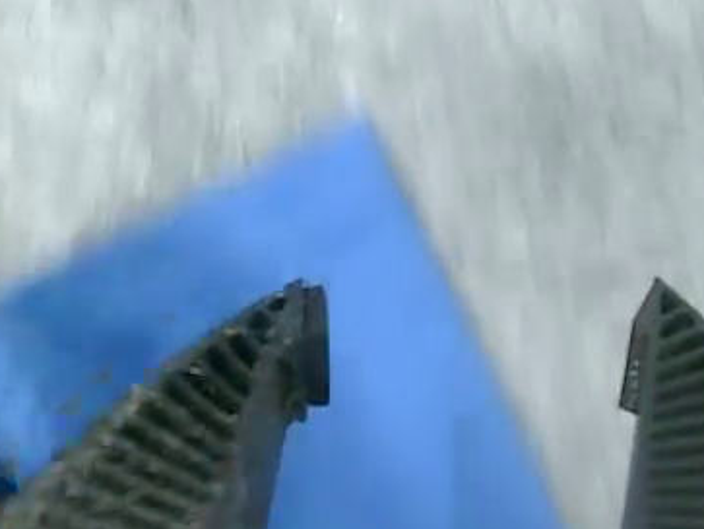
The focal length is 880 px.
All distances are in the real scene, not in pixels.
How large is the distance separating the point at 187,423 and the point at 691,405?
0.191 ft

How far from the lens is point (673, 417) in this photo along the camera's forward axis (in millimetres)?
101

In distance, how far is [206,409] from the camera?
0.11 metres

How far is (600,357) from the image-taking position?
215 mm

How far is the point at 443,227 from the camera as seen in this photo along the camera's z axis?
212 mm

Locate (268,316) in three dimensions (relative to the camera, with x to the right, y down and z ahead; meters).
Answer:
(-0.012, 0.007, 0.125)

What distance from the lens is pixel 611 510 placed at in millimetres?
217

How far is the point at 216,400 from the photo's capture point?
0.369 feet

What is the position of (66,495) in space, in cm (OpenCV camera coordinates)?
(-2.9, 2.3, 9.4)

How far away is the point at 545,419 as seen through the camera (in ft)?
0.71

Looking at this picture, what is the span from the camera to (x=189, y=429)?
0.344 ft

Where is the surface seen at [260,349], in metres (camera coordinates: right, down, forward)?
(-0.012, 0.011, 0.120)

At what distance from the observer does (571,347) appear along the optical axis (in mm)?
215
